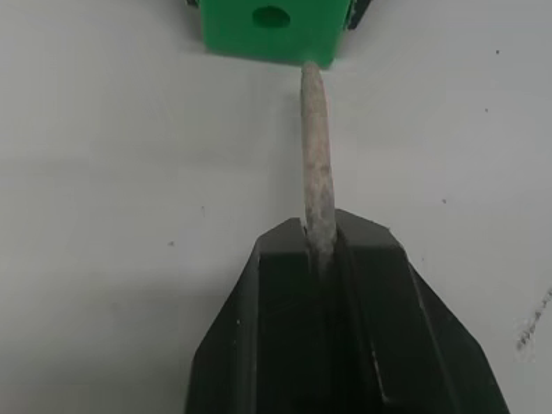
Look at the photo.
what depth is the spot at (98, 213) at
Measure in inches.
4.1 inches
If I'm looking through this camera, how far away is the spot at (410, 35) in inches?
4.7 inches
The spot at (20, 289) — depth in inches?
3.9 inches
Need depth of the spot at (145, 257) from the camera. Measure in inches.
4.0 inches
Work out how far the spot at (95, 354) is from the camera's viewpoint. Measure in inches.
3.8 inches
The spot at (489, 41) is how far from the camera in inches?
4.7 inches
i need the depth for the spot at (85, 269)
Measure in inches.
4.0 inches
